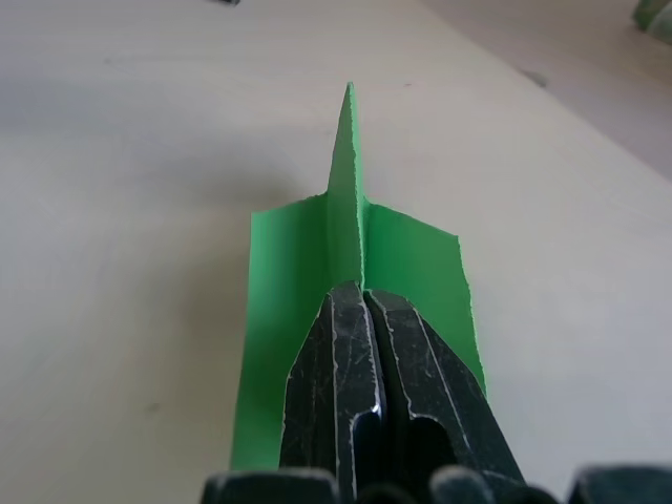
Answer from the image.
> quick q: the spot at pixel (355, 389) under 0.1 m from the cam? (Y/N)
Y
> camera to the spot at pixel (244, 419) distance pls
about 0.114 m
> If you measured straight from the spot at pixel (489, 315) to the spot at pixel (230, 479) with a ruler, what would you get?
about 0.121 m
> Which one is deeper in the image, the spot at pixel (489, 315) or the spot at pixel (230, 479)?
the spot at pixel (489, 315)
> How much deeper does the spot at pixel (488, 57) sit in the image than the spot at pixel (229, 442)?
about 0.195 m
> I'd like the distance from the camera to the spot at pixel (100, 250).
about 0.151 m
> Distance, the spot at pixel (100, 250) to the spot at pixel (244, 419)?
about 0.086 m
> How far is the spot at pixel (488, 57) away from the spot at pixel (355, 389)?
about 0.316 m
